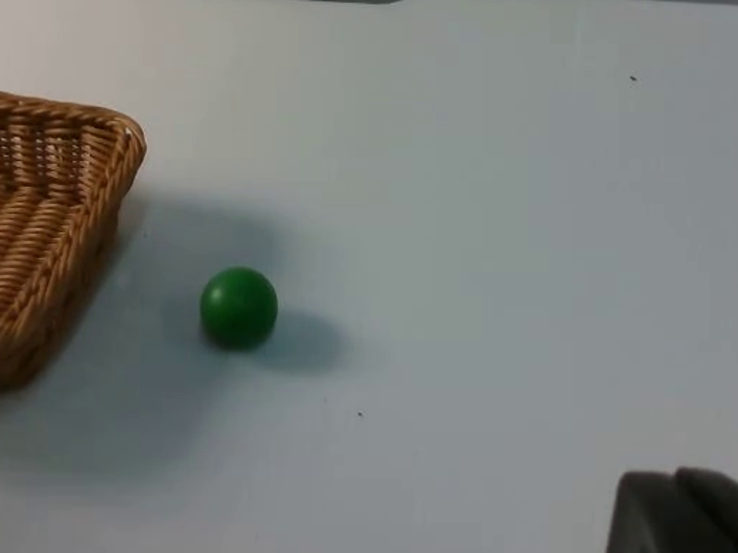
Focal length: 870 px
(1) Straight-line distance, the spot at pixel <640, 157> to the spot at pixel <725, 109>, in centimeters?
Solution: That's roughly 9.2cm.
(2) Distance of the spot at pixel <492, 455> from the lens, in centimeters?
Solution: 44.8cm or so.
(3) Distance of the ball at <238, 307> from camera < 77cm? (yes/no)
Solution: Yes
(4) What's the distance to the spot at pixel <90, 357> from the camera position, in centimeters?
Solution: The spot at pixel <90, 357> sits about 48.8cm away.
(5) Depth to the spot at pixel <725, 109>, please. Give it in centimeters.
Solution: Close to 65.4cm.
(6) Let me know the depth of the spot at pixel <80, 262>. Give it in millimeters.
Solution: I'd say 475mm.
